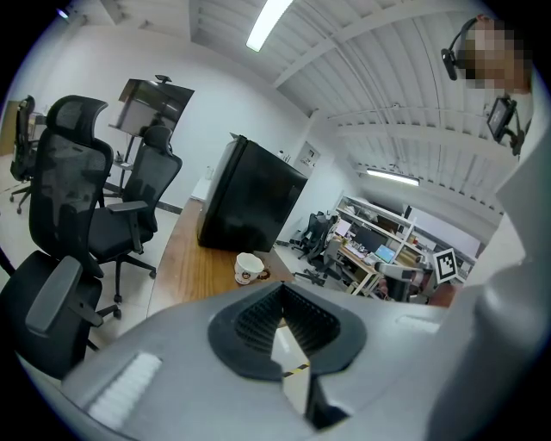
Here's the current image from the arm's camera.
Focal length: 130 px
Question: So how far away from us is pixel (x=177, y=257) in this picture?
Answer: 15.4 inches.

Question: So how far away from us is pixel (x=313, y=165) in this picture?
Answer: 98.9 inches.

Question: So how far away from us is pixel (x=252, y=270) in this picture?
Answer: 18.4 inches.

Question: So how far away from us is pixel (x=292, y=297) in this picture?
Answer: 3.7 inches.

Question: So how far away from us is pixel (x=268, y=170) in this picture?
Answer: 20.3 inches.

Question: So how far away from us is pixel (x=298, y=149) in this picture?
Answer: 89.0 inches.

